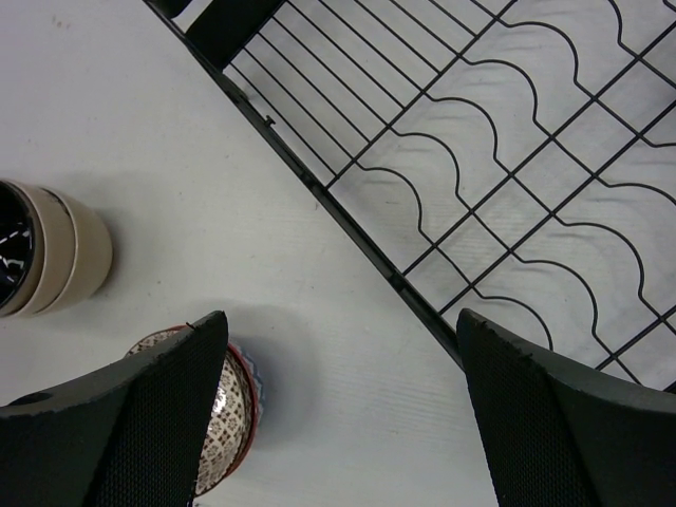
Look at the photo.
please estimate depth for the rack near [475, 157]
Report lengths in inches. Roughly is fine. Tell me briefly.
About 12 inches from the camera.

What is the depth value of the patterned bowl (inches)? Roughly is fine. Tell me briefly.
Somewhere near 11 inches.

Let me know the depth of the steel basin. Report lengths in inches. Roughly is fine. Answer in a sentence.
I don't see a steel basin.

